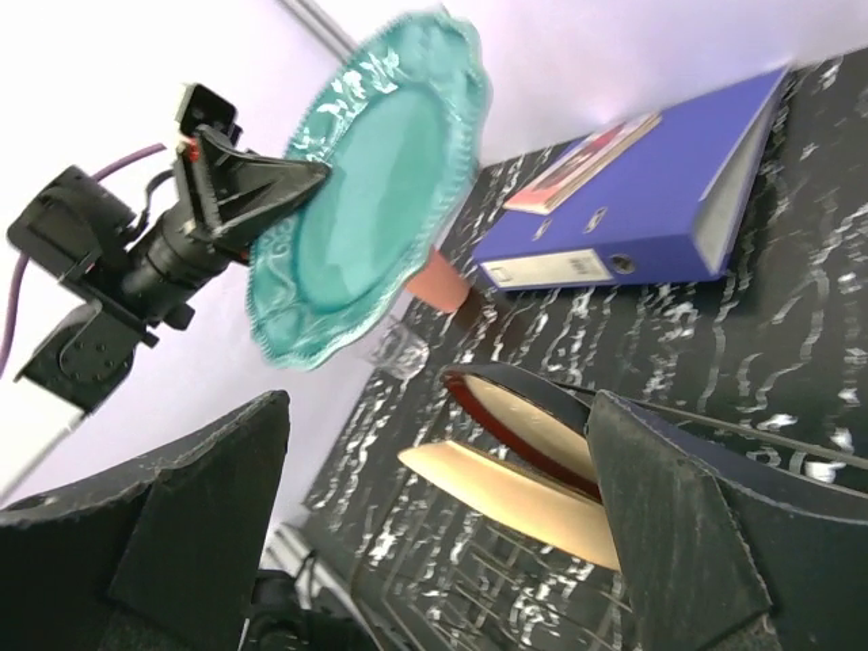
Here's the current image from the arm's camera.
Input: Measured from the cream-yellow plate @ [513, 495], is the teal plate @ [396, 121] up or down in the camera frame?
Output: Up.
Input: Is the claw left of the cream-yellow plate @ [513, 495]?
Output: Yes.
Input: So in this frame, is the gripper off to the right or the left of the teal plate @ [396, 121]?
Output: Right.
